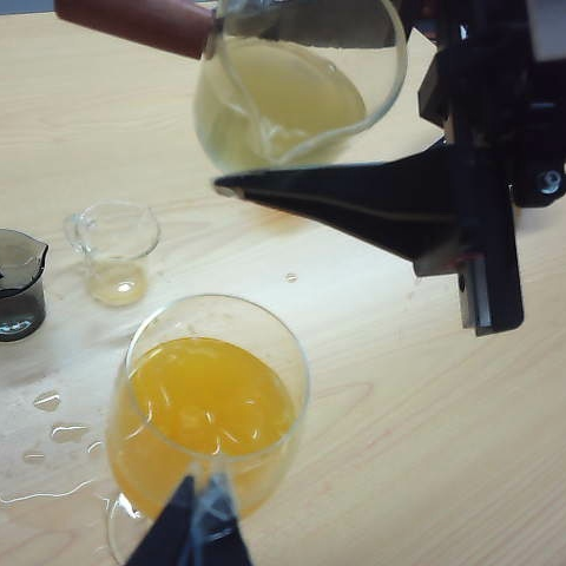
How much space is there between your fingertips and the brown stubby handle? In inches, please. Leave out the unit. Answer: 5.3
